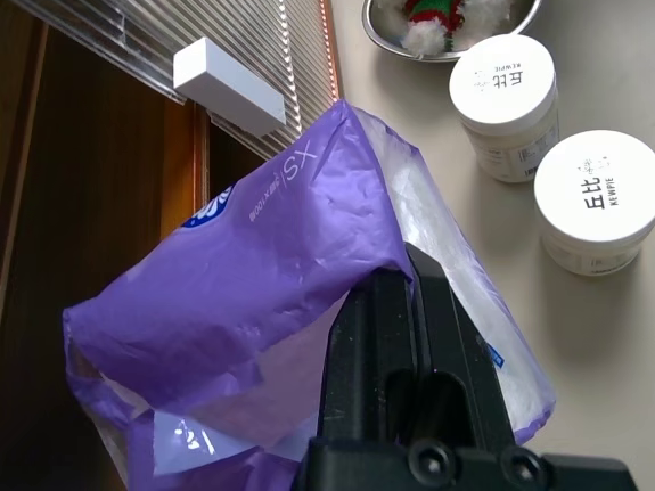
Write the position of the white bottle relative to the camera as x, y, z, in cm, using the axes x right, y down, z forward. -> (7.4, -7.5, 24.1)
